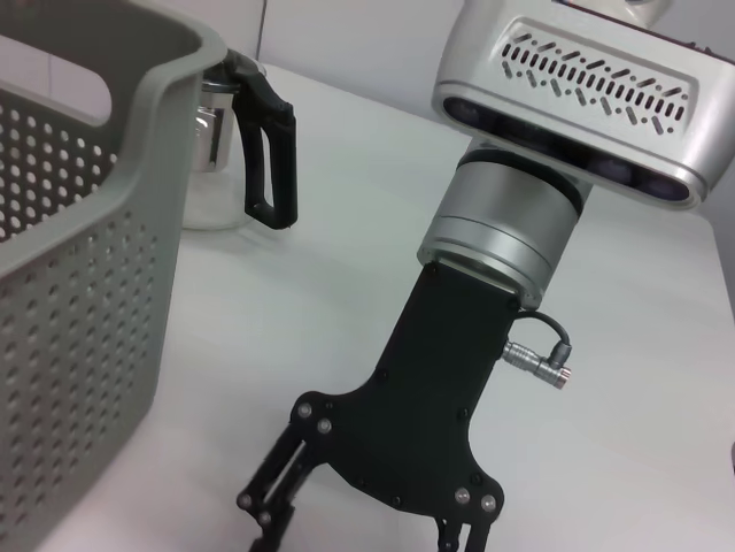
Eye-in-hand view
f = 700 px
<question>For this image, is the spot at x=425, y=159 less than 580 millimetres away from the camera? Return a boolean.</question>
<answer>false</answer>
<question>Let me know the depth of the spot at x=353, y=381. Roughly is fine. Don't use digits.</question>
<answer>four hundred twenty-seven millimetres</answer>
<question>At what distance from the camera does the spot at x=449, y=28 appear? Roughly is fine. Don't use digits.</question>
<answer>eight hundred twenty-five millimetres</answer>
